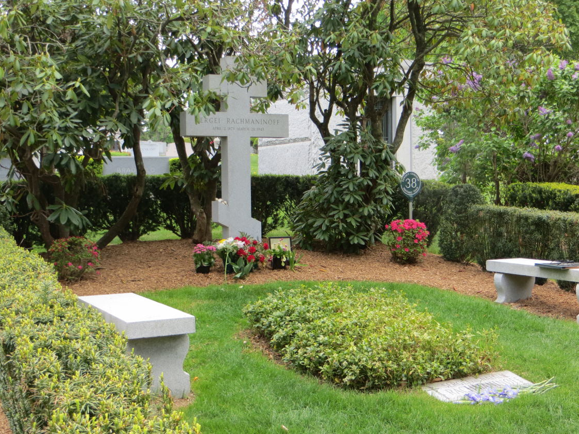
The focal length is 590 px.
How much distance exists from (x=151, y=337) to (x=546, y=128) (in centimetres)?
1018

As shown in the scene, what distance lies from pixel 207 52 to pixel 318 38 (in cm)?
194

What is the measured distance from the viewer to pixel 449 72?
1060cm

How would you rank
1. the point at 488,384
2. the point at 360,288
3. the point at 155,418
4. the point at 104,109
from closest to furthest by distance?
the point at 155,418 → the point at 488,384 → the point at 360,288 → the point at 104,109

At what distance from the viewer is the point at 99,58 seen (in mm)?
8733

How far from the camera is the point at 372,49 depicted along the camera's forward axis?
31.0 ft

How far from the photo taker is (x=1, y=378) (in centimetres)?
323

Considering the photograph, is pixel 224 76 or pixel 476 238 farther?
pixel 476 238

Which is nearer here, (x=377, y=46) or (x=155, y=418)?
(x=155, y=418)

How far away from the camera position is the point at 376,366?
434 centimetres

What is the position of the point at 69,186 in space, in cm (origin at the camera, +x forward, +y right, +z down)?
(903, -339, -46)

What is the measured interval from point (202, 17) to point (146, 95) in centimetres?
140

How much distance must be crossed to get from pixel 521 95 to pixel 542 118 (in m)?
2.82

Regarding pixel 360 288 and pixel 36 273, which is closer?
pixel 36 273

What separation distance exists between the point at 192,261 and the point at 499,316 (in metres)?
4.85

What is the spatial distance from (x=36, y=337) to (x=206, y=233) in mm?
7781

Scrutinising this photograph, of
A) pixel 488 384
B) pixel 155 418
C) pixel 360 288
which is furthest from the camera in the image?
pixel 360 288

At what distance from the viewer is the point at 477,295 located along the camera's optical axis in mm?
7782

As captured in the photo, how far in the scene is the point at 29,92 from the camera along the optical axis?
7.35 m

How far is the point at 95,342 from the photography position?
305 cm

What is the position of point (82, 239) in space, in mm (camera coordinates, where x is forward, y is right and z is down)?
(8171, -2898, 311)

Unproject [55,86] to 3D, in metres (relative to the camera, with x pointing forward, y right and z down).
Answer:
(6.70, -2.68, -1.49)

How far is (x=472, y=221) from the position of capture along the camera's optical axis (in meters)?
9.53
